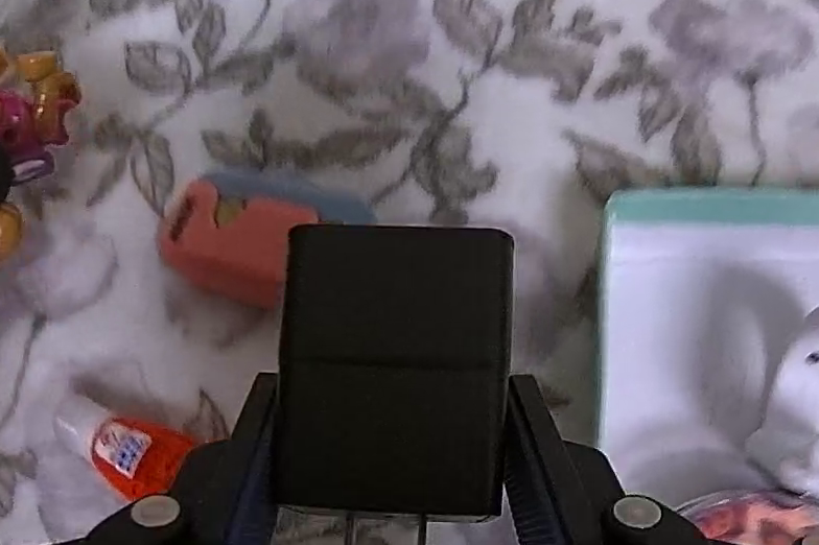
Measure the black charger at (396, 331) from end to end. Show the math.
Physical span: about 4.9 cm
Edges: (384, 515), (403, 227)
Span in the image = sqrt((403 - 384)^2 + (515 - 227)^2) = 289 px
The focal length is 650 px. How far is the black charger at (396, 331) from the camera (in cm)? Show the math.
Depth = focal length * physical span / span in the image = 650 * 4.9 / 289 = 11.0 cm
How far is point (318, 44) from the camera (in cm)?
26.4
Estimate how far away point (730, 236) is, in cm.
17.7
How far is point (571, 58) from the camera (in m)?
0.233
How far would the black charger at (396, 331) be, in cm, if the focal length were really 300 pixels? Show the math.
Depth = focal length * physical span / span in the image = 300 * 4.9 / 289 = 5.1 cm
